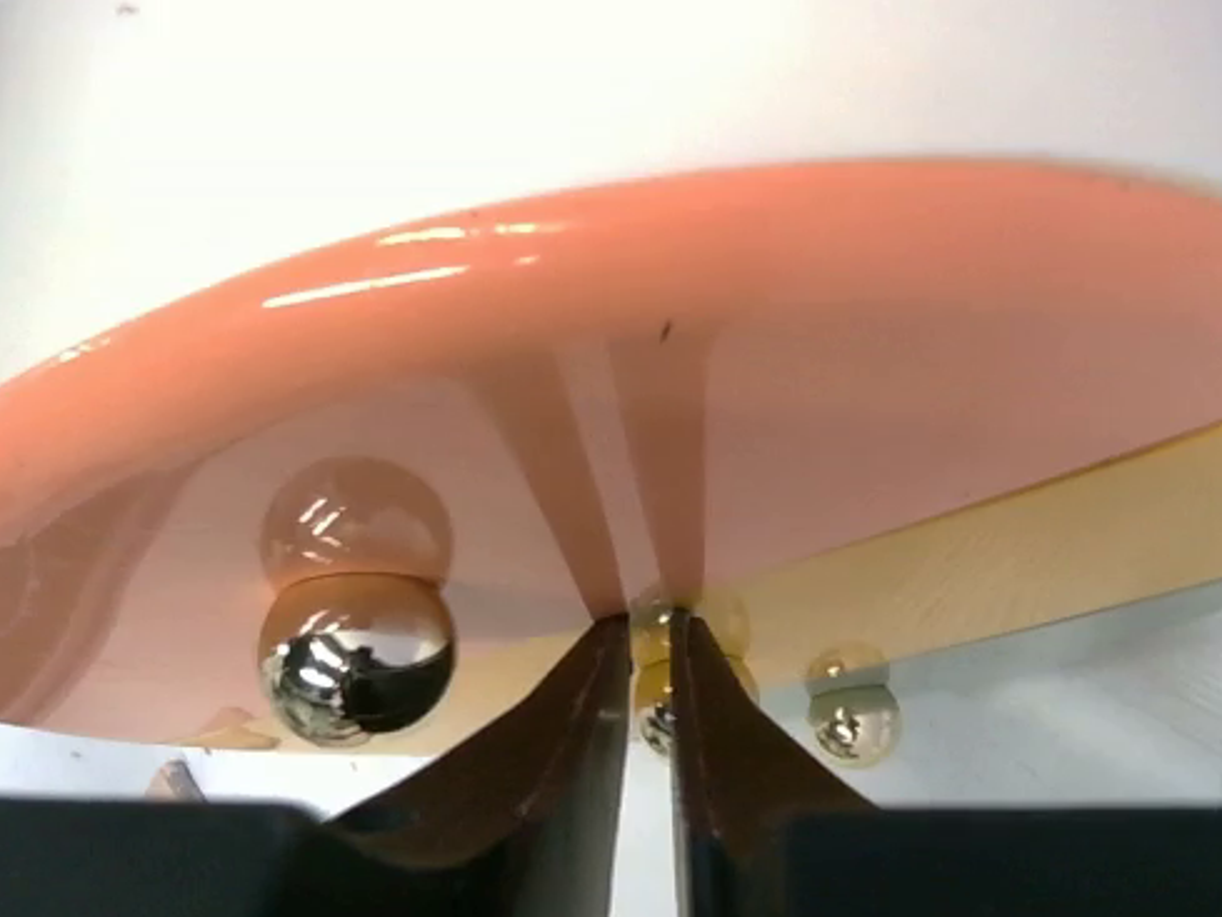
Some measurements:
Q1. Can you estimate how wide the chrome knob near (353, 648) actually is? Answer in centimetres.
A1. 2.2

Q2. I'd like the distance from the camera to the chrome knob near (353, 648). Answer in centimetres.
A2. 11.3

